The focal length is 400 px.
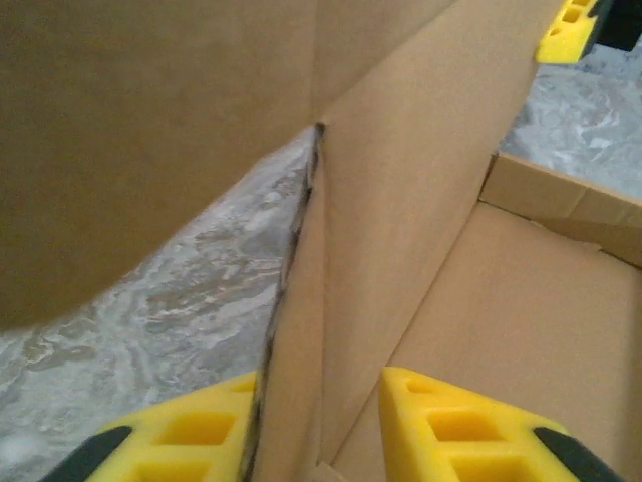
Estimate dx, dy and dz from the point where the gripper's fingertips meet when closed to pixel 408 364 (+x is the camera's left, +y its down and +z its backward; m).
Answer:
(-0.052, 0.044, -0.162)

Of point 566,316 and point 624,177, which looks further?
point 624,177

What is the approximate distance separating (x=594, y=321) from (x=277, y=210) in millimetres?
265

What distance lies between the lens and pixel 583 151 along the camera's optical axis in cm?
45.6

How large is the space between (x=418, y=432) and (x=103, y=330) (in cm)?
26.1

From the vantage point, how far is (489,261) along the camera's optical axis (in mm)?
318

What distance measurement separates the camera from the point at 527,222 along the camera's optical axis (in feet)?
1.13

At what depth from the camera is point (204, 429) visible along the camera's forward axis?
0.07 m

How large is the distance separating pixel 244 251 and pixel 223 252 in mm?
17

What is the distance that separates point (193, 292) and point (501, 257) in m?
0.24

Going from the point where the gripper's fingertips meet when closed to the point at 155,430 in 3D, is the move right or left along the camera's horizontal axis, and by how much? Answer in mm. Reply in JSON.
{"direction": "left", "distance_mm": 29}

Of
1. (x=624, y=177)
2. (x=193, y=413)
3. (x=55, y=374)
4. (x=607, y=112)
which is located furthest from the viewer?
(x=607, y=112)

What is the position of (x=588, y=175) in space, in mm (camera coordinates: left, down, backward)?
(-284, -72, -422)

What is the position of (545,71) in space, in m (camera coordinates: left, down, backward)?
(-0.346, -0.268, -0.615)

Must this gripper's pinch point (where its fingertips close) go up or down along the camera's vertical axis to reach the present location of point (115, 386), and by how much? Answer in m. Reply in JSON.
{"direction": "down", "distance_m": 0.053}

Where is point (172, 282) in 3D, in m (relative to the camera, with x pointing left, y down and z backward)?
(0.115, 0.031, -0.294)

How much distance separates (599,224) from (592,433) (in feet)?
0.55

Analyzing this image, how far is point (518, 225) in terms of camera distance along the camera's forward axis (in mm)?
343

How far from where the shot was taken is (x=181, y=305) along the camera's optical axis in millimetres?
280

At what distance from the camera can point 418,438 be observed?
61 mm

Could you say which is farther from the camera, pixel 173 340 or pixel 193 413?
pixel 173 340

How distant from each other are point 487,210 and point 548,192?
0.05 m

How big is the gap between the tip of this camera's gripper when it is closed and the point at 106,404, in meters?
0.20

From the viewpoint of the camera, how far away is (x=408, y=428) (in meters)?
0.07

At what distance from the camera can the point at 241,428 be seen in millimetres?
64

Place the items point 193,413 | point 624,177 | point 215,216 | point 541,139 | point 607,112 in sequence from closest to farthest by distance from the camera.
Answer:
point 193,413 < point 215,216 < point 624,177 < point 541,139 < point 607,112
